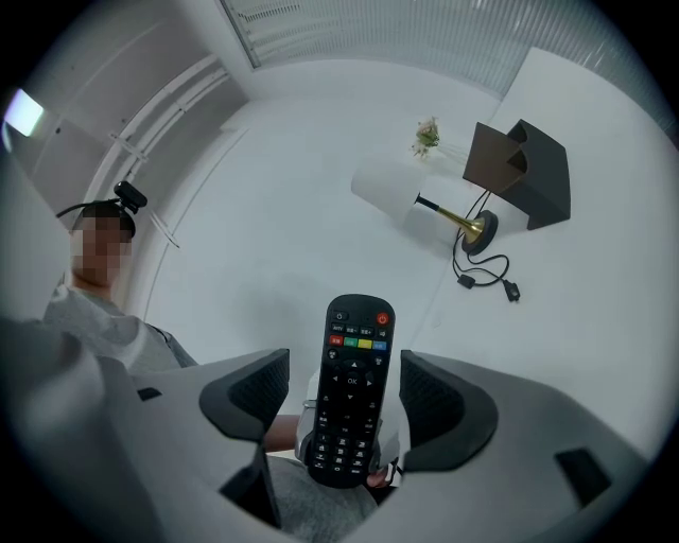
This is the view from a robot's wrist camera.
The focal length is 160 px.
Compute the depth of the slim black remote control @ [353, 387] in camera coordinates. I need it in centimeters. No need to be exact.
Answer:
Judging by eye, the slim black remote control @ [353, 387] is 8 cm from the camera.
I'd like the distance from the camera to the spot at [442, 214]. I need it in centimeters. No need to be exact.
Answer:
The distance between the camera and the spot at [442, 214] comes out to 37 cm.
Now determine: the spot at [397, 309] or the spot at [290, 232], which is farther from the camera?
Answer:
Comparing the spot at [290, 232] and the spot at [397, 309], the more distant object is the spot at [290, 232].
